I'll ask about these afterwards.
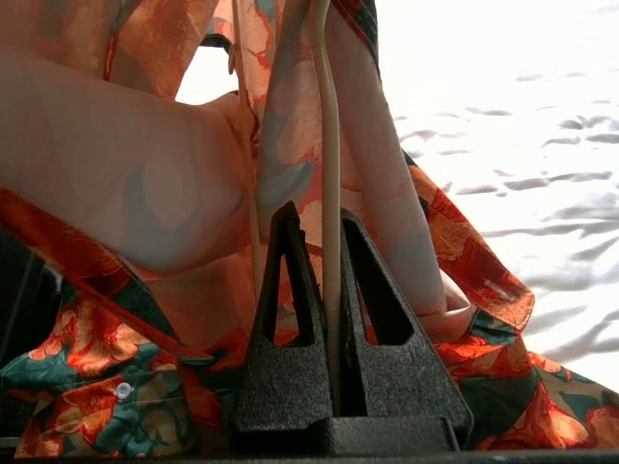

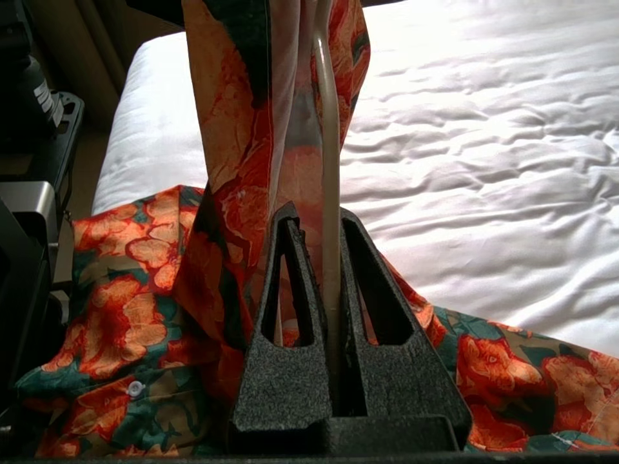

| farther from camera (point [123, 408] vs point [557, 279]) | Point [557, 279]. |
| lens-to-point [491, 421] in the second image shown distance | 31.7 centimetres. |
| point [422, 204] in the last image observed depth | 48.8 centimetres. |
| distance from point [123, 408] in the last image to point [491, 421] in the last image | 28.9 centimetres. |
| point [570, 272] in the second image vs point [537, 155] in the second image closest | Point [570, 272] in the second image. |
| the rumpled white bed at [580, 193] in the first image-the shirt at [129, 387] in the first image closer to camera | The shirt. |
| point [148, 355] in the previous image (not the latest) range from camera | 34.2 centimetres. |
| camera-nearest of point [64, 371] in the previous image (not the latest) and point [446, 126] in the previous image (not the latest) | Point [64, 371] in the previous image (not the latest). |
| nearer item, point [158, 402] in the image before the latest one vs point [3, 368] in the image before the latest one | Point [158, 402] in the image before the latest one. |
